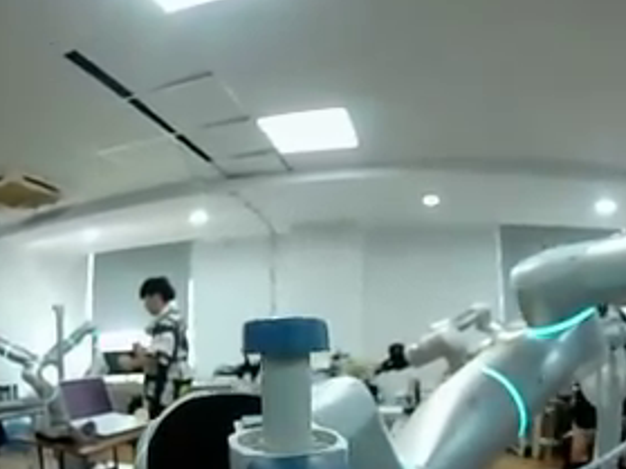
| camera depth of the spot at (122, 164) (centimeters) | 365 |
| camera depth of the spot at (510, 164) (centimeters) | 377 |
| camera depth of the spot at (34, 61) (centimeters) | 210 |
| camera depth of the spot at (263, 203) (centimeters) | 464 |
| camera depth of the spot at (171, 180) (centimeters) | 418 |
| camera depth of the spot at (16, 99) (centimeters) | 238 |
